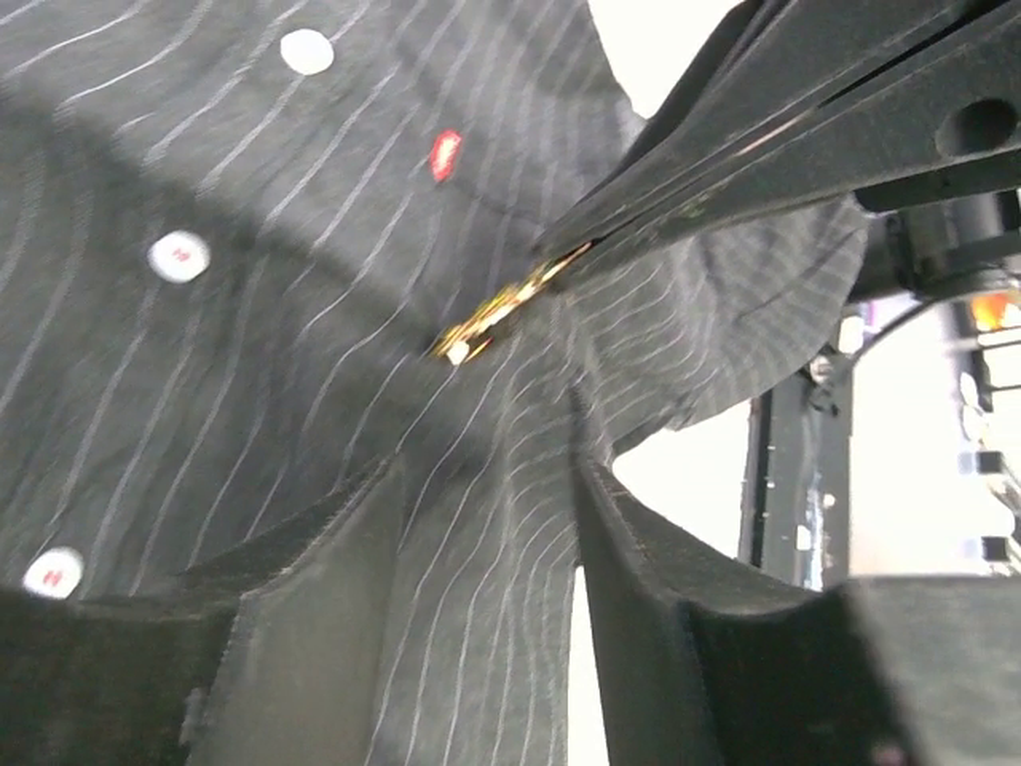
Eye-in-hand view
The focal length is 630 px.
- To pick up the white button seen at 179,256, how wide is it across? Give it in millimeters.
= 16
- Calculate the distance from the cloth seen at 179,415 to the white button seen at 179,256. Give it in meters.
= 0.046
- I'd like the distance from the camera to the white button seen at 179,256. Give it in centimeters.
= 17.9
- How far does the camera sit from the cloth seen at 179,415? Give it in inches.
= 6.8
